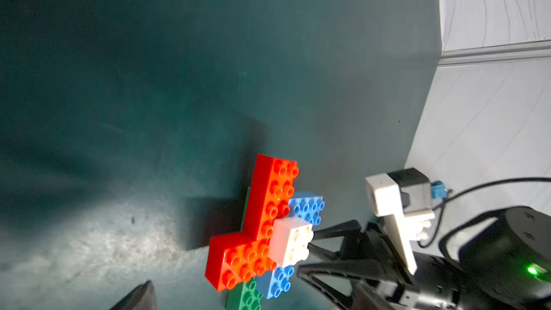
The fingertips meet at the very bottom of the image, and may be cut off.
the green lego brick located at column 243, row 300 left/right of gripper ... left
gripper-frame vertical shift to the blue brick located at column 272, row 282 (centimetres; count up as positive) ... -7
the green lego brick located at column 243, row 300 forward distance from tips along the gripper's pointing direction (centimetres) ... 7
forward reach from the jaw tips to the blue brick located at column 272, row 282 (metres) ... 0.07
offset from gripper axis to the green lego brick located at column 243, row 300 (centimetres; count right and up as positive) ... -1, -9
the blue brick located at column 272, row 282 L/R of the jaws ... right
